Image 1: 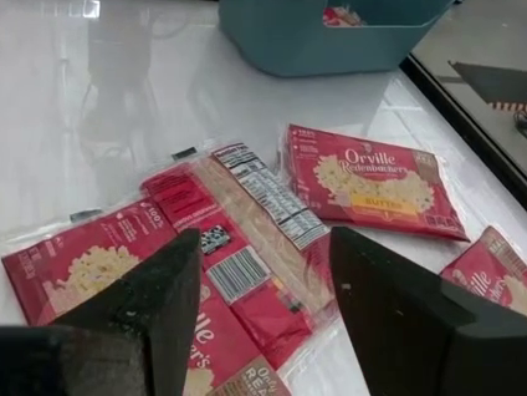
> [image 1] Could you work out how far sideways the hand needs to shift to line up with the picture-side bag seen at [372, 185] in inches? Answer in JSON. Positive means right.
{"right_in": 4.7}
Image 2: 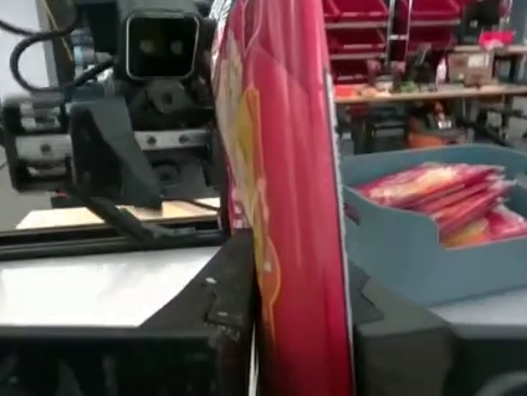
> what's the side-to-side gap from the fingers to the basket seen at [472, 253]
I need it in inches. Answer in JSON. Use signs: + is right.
{"right_in": 9.0}
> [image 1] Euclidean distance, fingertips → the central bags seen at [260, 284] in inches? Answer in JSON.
{"result_in": 6.5}
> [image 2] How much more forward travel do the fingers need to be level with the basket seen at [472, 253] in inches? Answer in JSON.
{"result_in": 9.5}
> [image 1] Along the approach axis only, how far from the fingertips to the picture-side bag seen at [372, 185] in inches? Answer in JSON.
{"result_in": 9.2}
